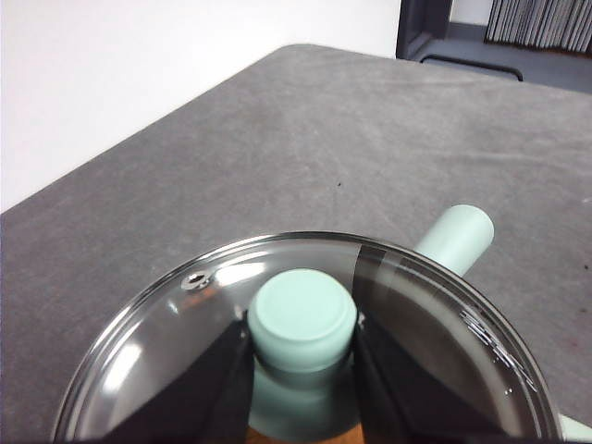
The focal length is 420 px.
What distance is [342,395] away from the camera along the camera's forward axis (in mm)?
110

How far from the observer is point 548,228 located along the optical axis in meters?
0.407

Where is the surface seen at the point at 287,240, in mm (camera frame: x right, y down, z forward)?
(-7, 8, 183)

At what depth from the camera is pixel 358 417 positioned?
109mm

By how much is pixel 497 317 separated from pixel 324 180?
33.0 centimetres

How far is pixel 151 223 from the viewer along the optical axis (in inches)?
16.60

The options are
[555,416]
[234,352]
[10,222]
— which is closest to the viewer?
[234,352]

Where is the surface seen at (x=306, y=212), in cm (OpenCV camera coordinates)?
(0.4, -1.0, 43.1)

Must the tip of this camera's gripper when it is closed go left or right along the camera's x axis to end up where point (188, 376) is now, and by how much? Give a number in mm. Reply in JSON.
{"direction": "left", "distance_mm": 23}

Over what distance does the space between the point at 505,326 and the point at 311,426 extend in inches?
3.29

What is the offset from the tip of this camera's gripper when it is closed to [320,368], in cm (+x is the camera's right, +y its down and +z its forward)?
(0.4, 0.9, -3.1)

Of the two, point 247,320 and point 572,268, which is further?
point 572,268

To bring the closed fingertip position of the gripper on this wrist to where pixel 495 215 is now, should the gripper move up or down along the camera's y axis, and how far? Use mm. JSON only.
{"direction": "up", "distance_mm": 34}

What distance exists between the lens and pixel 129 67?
0.516m

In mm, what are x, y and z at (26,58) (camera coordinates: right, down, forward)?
(-271, -161, 413)

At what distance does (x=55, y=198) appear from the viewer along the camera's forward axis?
1.489ft

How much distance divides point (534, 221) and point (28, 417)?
45.0 centimetres

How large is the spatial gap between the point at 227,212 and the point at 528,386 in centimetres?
33.8

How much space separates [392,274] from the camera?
0.174 meters

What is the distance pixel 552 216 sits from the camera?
41.9cm

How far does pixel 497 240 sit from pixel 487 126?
21.9 cm

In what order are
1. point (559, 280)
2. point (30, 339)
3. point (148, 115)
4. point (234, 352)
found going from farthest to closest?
point (148, 115), point (559, 280), point (30, 339), point (234, 352)

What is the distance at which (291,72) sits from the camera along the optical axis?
2.258 feet

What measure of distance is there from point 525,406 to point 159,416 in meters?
0.117

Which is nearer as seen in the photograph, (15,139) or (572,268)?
(572,268)

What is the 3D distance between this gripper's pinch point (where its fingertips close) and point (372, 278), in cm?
5.1

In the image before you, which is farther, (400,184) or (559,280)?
(400,184)
